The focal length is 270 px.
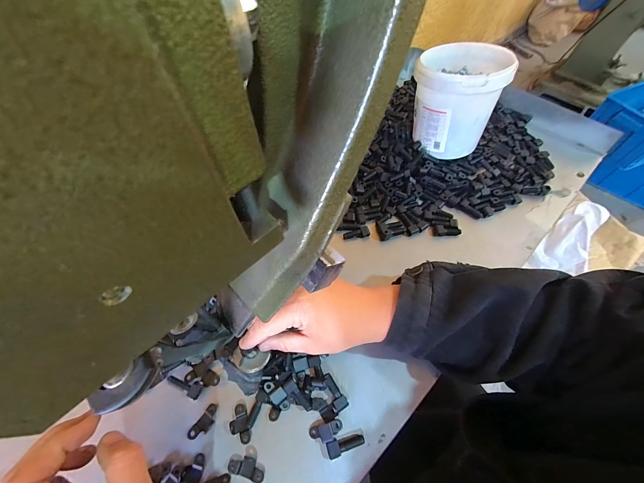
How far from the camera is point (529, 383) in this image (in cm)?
24.6

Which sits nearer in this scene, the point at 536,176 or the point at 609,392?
the point at 609,392

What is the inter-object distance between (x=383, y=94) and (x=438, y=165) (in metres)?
0.375

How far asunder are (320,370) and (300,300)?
0.367ft

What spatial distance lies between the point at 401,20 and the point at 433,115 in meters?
0.354

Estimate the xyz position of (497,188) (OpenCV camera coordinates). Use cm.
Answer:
(26.0, -7.8, 40.3)

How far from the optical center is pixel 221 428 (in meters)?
0.271

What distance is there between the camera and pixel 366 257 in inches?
14.70

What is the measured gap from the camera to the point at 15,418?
0.223ft

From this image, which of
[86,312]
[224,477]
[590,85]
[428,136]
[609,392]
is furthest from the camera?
[590,85]

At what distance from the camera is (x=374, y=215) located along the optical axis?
0.390 m

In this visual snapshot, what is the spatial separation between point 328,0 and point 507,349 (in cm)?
27.6

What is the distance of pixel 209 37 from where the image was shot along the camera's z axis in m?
0.051

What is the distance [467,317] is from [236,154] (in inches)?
9.55

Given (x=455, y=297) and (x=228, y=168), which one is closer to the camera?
(x=228, y=168)

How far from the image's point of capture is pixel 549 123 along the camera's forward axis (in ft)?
1.526

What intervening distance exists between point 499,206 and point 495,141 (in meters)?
0.138

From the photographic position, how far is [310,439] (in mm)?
266

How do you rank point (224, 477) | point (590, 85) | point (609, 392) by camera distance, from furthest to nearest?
point (590, 85)
point (224, 477)
point (609, 392)

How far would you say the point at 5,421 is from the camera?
6.6 centimetres

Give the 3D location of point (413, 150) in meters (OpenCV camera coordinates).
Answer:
(0.144, -0.142, 0.428)

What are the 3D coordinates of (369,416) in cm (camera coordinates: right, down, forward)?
(4.8, 17.6, 27.4)

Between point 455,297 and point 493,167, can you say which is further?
point 493,167
